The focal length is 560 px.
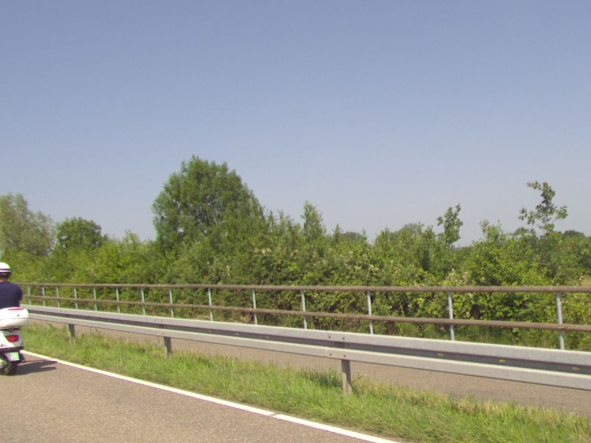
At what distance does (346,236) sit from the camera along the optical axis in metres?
17.3

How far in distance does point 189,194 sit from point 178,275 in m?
3.51

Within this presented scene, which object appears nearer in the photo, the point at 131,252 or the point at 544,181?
the point at 544,181

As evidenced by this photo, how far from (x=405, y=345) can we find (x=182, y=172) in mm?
14310

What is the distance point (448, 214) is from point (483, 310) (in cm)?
273

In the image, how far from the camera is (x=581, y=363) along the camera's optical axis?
7.70 meters

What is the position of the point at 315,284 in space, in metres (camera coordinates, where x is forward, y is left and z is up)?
(13.59, -0.49, -1.47)

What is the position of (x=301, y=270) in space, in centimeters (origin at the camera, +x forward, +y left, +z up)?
(1403, -17, -118)

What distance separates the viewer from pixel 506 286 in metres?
10.0

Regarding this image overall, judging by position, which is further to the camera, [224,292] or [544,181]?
[224,292]

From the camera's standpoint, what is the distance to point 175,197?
22.4 m

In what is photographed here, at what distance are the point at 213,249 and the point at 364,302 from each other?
7.59 m

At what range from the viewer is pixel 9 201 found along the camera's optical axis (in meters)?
50.5

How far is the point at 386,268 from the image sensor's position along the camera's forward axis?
1290 cm

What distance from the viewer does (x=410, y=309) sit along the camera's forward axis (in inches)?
458

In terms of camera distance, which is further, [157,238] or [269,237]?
[157,238]

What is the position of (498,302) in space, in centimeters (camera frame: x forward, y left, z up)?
(980, -366, -142)

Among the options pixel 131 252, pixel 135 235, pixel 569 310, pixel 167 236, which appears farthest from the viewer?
pixel 135 235

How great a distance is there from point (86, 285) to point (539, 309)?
63.5 feet

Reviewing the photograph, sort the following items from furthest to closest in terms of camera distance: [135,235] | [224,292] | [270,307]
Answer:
[135,235], [224,292], [270,307]

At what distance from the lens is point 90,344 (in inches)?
446

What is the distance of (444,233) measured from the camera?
12492 millimetres

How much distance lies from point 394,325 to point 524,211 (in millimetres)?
3638
